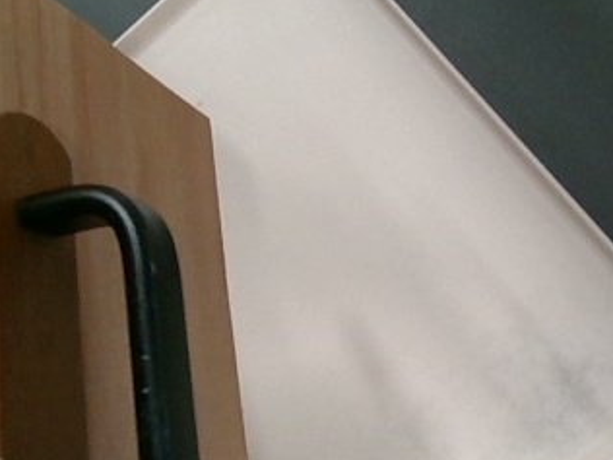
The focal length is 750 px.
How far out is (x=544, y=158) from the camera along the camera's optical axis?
1.276 feet

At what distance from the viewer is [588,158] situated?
1.245 feet

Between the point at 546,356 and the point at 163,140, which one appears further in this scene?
the point at 546,356

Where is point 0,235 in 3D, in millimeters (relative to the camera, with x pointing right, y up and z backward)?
(-63, -1, -164)

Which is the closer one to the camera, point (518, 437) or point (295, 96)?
point (518, 437)

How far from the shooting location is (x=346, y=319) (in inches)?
16.33

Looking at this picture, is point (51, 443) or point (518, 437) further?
point (518, 437)

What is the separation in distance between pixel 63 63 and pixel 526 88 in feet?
0.882

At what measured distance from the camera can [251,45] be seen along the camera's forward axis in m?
0.471

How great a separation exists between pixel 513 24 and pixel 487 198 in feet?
0.333

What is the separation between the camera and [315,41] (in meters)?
0.455

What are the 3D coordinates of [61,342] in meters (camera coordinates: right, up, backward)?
(-0.053, -0.025, -0.173)

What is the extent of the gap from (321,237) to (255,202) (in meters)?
0.048

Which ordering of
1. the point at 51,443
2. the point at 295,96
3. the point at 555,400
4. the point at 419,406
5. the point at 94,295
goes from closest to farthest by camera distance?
the point at 51,443 < the point at 94,295 < the point at 555,400 < the point at 419,406 < the point at 295,96

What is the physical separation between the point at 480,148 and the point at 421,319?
0.324 ft

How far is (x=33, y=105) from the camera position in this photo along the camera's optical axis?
191 millimetres

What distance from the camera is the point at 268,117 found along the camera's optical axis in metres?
0.457

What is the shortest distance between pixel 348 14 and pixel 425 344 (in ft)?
0.662

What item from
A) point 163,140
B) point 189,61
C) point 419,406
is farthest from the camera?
point 189,61

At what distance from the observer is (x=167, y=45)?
495 mm

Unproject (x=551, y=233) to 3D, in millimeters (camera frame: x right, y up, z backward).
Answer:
(129, -2, -380)

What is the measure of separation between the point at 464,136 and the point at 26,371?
297 millimetres

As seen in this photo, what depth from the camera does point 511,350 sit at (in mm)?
377
